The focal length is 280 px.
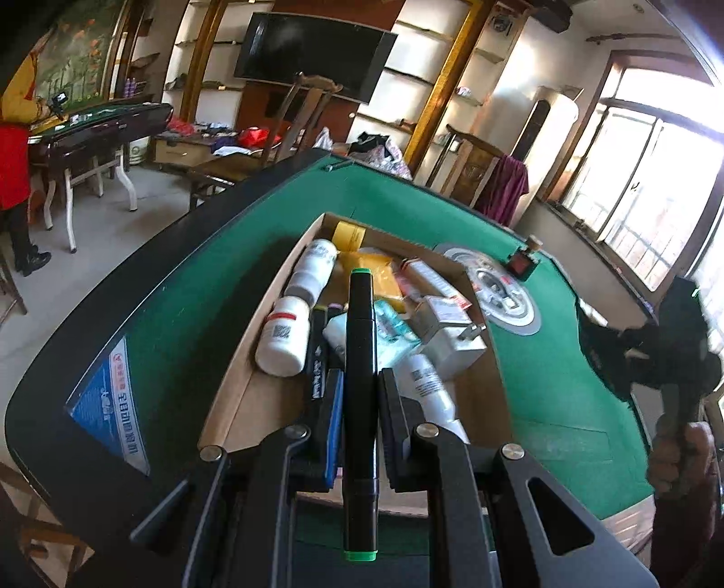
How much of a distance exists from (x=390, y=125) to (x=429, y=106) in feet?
1.178

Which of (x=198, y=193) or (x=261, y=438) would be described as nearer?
(x=261, y=438)

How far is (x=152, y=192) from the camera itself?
1542 millimetres

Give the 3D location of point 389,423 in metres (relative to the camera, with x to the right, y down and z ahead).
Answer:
(0.009, 0.036, 0.079)

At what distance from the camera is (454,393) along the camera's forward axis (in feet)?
0.753

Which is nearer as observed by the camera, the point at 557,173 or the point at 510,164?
the point at 510,164

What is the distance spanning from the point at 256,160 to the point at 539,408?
4.980ft

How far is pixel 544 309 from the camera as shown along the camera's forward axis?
452 mm

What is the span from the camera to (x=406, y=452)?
6.8 centimetres

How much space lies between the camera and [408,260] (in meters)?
0.319

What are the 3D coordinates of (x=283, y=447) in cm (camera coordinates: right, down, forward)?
(-2.1, 3.8, 6.5)

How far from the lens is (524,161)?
155.9 cm

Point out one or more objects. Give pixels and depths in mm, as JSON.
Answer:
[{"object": "small dark bottle", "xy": [525, 260], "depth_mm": 486}, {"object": "black marker", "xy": [359, 353], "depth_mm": 117}, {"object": "round grey control panel", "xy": [502, 294], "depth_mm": 421}, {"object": "open cardboard box", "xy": [235, 379], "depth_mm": 152}]

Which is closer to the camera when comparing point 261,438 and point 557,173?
point 261,438

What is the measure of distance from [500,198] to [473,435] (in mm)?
1339

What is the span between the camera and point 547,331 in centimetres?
39.6

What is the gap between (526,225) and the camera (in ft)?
6.258

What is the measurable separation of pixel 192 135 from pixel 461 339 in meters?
2.655
